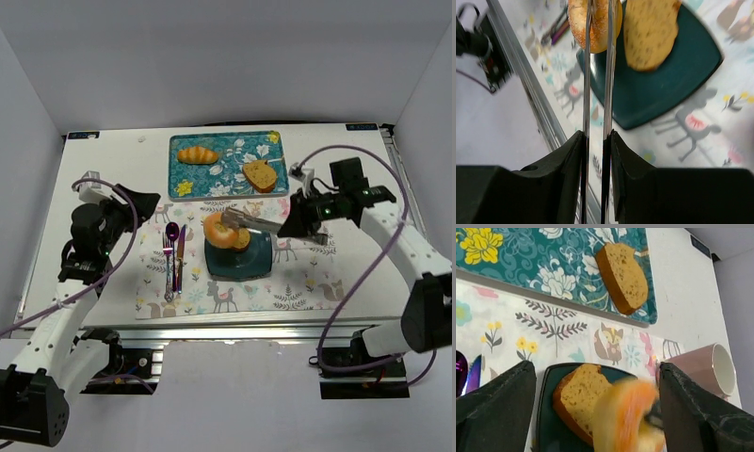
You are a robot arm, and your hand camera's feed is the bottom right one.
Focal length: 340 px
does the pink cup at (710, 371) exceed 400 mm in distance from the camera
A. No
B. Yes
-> B.
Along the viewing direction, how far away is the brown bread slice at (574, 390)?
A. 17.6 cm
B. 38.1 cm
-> B.
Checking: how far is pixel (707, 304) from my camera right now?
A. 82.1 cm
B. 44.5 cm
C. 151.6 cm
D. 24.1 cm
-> A.
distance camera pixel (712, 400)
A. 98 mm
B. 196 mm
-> A.
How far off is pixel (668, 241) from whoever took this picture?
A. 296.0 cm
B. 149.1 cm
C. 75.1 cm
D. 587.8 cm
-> C.
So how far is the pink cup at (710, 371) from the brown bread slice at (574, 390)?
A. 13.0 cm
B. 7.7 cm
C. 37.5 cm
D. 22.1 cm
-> D.
